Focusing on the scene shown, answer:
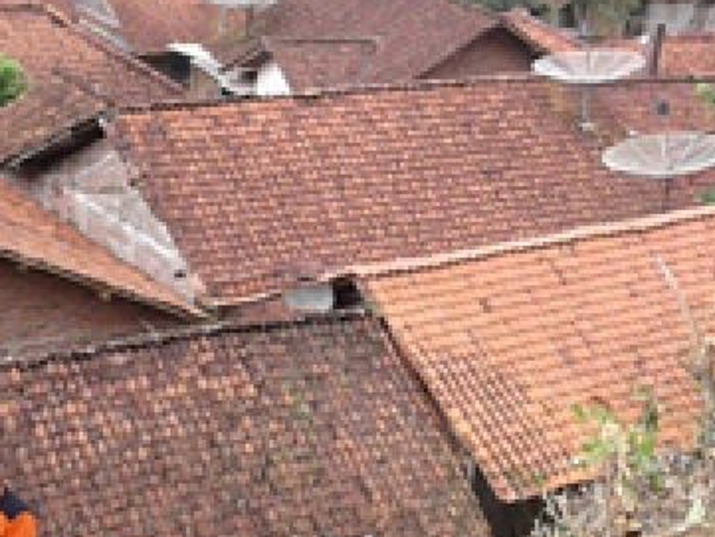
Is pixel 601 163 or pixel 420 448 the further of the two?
pixel 601 163

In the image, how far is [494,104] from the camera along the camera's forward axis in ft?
71.2

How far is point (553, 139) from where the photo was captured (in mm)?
21500

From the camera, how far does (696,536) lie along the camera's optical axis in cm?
807

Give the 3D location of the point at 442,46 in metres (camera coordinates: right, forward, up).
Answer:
(1.20, 28.00, 3.15)

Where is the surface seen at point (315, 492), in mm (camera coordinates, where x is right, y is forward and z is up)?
(-283, 13287, -1507)

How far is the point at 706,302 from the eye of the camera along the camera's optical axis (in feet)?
51.8

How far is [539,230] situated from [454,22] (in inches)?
359

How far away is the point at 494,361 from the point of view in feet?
48.1

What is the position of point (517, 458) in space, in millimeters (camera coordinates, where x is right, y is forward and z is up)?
(1116, 13837, -1327)

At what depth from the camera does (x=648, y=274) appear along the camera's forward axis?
16.1 metres

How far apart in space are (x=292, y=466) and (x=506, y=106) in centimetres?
915

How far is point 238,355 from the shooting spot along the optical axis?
46.5 ft

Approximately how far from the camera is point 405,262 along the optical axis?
15.5m

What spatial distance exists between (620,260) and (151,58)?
17.4 m

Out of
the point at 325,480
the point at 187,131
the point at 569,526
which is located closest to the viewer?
the point at 569,526

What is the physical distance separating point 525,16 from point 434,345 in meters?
19.2

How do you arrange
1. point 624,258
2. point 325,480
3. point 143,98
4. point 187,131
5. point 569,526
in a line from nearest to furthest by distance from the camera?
point 569,526
point 325,480
point 624,258
point 187,131
point 143,98

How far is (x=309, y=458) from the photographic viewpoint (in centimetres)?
1352

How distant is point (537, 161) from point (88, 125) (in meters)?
4.92

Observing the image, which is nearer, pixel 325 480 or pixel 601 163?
pixel 325 480

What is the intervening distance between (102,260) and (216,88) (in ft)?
44.0

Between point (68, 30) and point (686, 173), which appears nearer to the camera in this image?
point (686, 173)
